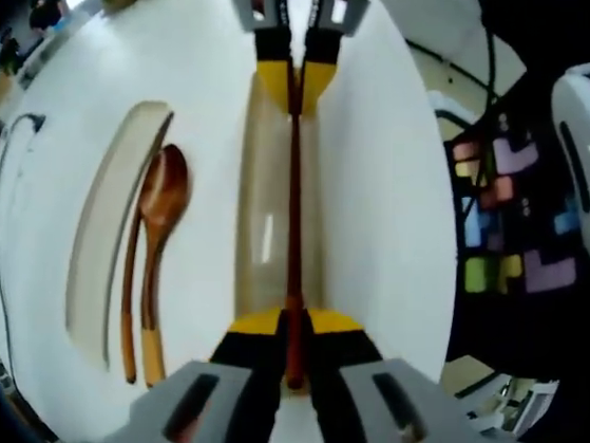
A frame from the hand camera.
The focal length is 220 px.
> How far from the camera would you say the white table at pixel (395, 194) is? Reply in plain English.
6.2 inches.
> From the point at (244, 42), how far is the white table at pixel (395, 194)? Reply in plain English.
Best guess: 9.5 inches.
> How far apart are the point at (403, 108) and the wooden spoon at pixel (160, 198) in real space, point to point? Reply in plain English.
Looks like 9.2 inches.
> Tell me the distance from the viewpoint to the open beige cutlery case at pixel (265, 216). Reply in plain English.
Approximately 5.7 inches.
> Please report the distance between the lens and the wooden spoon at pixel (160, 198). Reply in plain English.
It's 5.0 inches away.
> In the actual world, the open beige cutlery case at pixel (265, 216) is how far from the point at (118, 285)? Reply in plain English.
My estimate is 4.9 inches.
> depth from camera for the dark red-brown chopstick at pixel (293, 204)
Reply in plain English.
About 5.4 inches.
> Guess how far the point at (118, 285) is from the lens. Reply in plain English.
Maybe 4.7 inches.
